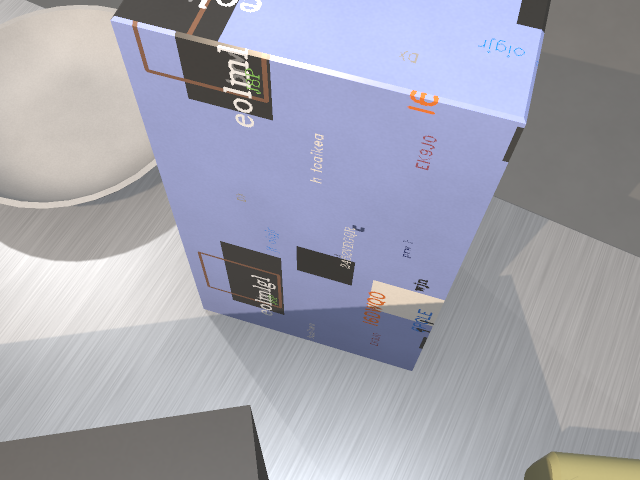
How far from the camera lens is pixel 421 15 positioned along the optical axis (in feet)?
0.493

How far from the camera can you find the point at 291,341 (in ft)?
0.935

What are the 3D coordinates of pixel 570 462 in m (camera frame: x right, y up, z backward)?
(0.084, -0.074, -0.228)

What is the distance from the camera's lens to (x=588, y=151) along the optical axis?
49.15 inches

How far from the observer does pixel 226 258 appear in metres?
0.238

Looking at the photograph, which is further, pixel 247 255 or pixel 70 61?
pixel 70 61

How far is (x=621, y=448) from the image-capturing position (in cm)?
26.7

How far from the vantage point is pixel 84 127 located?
0.330m

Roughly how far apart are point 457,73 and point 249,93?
4.7 cm

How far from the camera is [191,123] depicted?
0.173m

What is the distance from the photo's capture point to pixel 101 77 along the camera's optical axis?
34.5 centimetres

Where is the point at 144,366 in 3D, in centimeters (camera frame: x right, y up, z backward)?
(-7.2, -5.2, -27.8)

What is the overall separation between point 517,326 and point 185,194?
0.159m

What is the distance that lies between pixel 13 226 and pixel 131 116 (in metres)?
0.076

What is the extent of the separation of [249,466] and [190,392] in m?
0.184

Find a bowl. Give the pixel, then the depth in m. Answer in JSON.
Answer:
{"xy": [66, 110], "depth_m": 0.335}

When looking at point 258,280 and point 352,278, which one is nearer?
point 352,278

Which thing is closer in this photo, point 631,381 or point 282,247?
point 282,247
